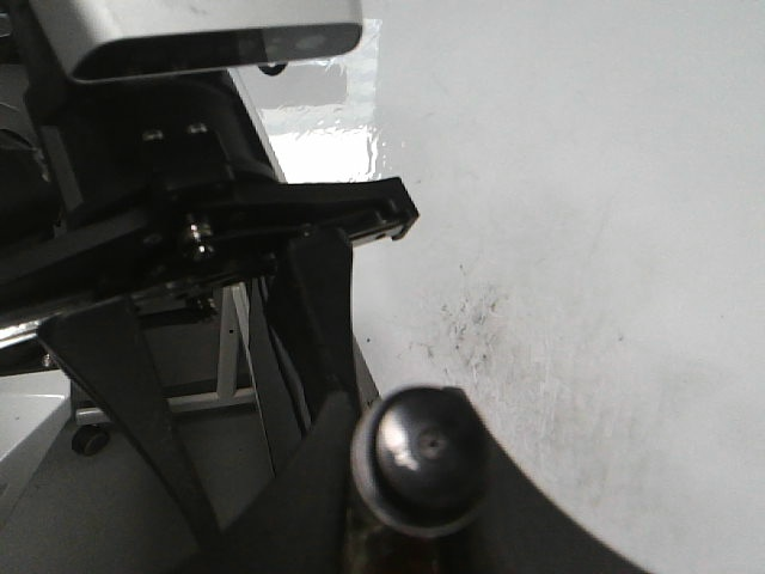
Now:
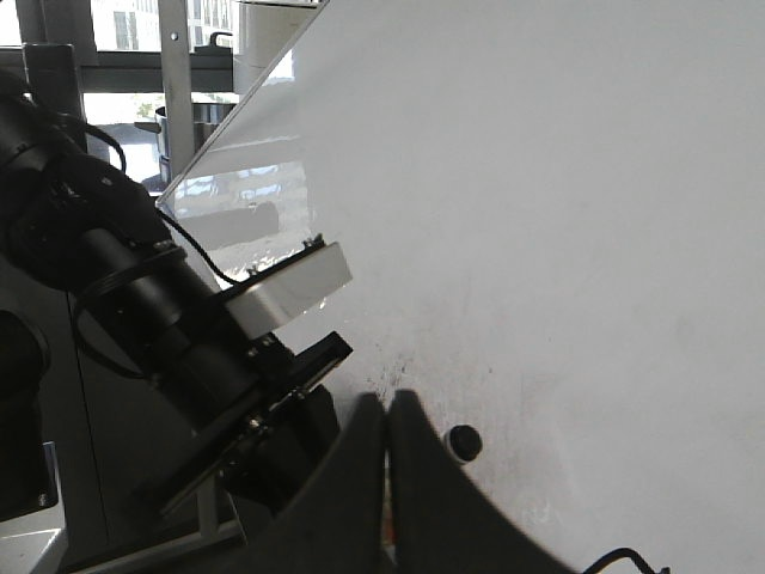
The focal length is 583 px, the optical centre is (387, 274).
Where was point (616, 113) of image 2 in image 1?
out of view
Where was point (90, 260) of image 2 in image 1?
moved
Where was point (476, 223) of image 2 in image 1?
[630, 132]
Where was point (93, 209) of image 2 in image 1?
moved
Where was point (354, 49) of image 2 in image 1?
out of view
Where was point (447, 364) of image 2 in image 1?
[557, 313]
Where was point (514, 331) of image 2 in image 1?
[666, 293]
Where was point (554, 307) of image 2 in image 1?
[736, 273]
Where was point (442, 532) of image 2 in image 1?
on the gripper
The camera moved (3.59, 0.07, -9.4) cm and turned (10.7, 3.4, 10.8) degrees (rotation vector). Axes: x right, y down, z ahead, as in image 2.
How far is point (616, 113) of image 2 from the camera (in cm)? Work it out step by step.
In image 1: out of view, so can't triangulate
Depth by eye ~ 39.4 cm
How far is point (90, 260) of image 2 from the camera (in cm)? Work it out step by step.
In image 1: it moved, so can't triangulate
Depth by eye ~ 30.2 cm
